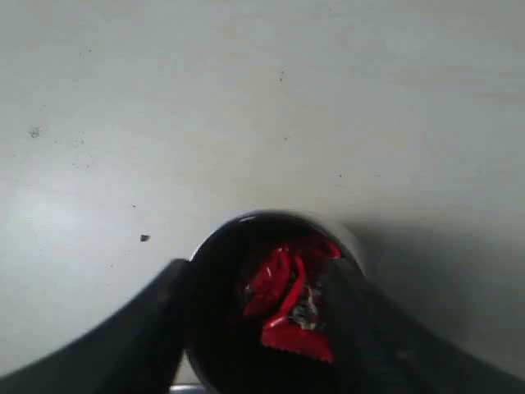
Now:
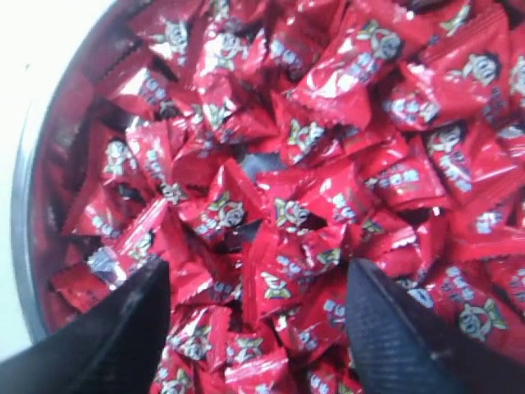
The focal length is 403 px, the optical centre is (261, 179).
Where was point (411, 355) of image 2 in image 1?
on the gripper
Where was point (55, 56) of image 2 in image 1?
out of view
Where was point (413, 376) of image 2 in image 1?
on the gripper
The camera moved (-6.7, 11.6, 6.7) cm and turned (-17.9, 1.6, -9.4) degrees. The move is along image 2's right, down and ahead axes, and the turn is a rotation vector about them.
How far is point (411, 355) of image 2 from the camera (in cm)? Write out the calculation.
Same point in image 1: it moves with the camera, so can't triangulate
Estimated depth ≈ 7.4 cm
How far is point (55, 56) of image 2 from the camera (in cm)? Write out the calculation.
Same point in image 1: out of view, so can't triangulate
Estimated depth ≈ 15.5 cm
